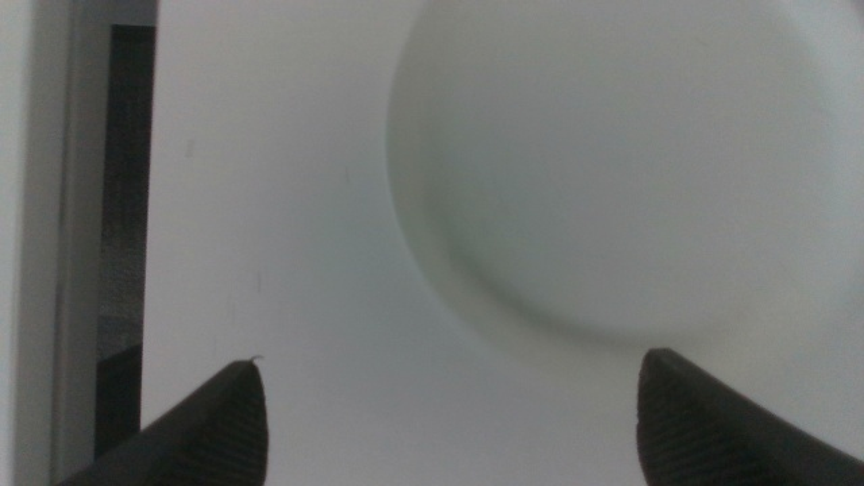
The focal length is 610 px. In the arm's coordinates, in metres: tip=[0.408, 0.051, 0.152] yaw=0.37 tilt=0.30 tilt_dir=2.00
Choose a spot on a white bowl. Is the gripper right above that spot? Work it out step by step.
White bowl: at (621, 161)
Where the gripper would land: (449, 296)
Gap right in the image ≈ 0.070 m
Gap up in the image ≈ 0.053 m
Image right, in the arm's axes = (cos(yaw), sin(yaw)) = (cos(0.37), sin(0.37)) = (0.932, 0.362)
Image up, in the arm's axes = (-sin(yaw), cos(yaw)) = (-0.362, 0.932)
Move = gap right * image right + gap up * image up = 0.070 * (0.932, 0.362) + 0.053 * (-0.362, 0.932) = (0.046, 0.075) m
Target = tip + move = (0.408, 0.051) + (0.046, 0.075) = (0.454, 0.126) m
Length of the move = sqrt(0.046^2 + 0.075^2) = 0.088 m
Lined up (within 0.02 m)? 0.088 >= 0.02, so no
